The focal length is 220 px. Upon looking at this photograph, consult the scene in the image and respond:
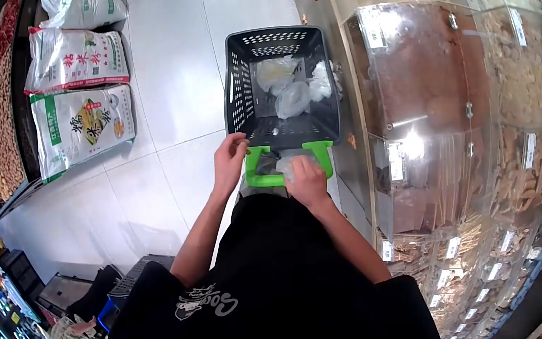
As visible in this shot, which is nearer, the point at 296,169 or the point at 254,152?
the point at 296,169

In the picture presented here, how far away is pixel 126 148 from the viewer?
1368mm

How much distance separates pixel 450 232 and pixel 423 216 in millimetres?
143

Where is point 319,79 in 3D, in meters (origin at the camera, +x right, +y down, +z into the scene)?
(0.171, -0.323, 0.730)

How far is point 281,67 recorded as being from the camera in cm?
102.6

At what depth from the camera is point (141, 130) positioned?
134.6 cm

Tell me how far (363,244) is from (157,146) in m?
1.415

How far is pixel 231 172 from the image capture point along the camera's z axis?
0.443 metres

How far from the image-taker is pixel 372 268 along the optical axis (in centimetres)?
39.0

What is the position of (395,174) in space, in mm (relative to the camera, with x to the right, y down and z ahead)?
(320, 14, 503)

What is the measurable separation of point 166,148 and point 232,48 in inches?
35.15

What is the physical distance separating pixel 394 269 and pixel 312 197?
1.961ft

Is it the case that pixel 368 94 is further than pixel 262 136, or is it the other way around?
pixel 262 136

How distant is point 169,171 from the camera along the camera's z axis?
1438 millimetres

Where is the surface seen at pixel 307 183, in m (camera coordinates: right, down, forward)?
(0.079, 0.030, 0.469)

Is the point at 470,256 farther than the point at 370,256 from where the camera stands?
Yes

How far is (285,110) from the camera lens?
1.069 m

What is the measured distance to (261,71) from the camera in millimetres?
1060

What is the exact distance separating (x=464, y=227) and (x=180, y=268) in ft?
2.979

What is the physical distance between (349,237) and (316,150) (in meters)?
0.304

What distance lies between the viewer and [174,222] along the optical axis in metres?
1.569
